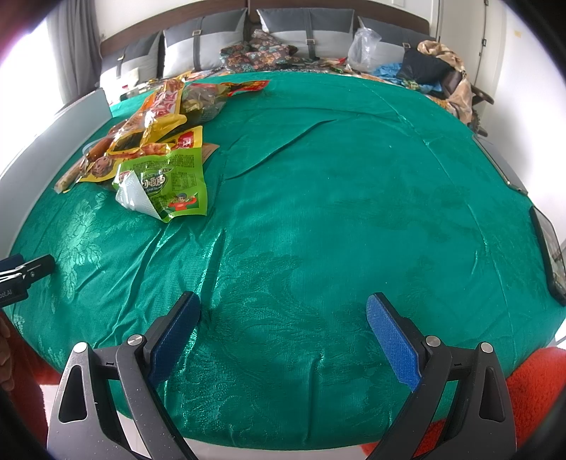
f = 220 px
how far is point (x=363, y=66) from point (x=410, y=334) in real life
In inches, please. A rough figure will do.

54in.

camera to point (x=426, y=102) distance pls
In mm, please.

400mm.

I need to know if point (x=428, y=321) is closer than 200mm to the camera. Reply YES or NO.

YES.

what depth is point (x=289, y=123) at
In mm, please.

250mm.

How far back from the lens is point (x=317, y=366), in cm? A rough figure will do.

9cm.

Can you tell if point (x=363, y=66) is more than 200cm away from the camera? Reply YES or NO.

NO.

